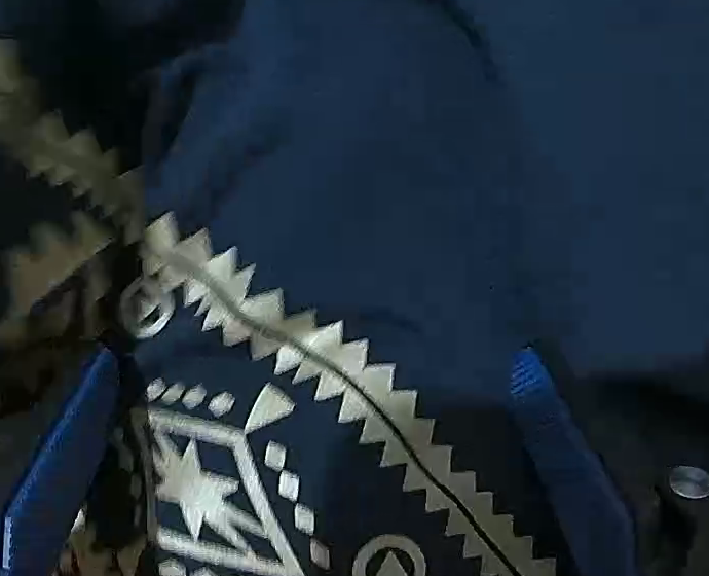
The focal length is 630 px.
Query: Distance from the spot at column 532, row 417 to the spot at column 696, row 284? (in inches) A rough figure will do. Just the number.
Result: 2
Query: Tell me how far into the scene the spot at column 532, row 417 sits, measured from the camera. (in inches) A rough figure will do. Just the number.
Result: 4
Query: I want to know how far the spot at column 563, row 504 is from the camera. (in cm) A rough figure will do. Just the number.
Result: 9
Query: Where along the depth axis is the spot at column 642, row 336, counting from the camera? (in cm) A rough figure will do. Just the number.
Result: 12
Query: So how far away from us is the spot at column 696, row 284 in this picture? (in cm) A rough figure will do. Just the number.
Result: 12
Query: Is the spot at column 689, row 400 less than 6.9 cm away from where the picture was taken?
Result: no
